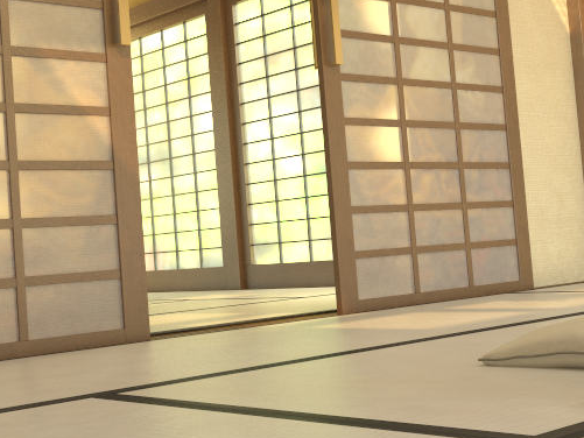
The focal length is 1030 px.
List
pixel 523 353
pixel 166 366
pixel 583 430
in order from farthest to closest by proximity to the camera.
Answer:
pixel 166 366 > pixel 523 353 > pixel 583 430

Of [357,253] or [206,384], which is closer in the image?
[206,384]

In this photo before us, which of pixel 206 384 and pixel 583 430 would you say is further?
pixel 206 384

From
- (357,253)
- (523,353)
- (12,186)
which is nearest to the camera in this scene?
(523,353)

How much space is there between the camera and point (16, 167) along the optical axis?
313 cm

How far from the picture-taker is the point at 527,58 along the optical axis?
533cm

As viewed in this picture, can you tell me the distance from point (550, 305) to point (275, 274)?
12.4ft

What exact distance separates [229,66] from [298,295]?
2374mm

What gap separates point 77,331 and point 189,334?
432 millimetres

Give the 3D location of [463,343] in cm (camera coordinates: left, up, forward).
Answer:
(-43, -31, 265)

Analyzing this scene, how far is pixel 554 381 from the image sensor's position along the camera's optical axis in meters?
1.87

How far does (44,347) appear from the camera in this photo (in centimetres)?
315

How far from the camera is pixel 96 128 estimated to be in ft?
11.0

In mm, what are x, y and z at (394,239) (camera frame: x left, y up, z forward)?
(-423, -84, 4358)

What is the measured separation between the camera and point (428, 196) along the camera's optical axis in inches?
179

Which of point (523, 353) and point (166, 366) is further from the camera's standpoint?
point (166, 366)

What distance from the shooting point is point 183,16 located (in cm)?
807

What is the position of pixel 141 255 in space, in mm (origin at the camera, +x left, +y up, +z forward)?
(504, -123, 3436)

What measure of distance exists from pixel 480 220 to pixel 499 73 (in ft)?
2.40

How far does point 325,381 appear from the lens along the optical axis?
2066mm

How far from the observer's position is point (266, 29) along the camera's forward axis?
744cm

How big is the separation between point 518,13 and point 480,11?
486mm

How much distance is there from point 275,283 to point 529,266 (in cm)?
272
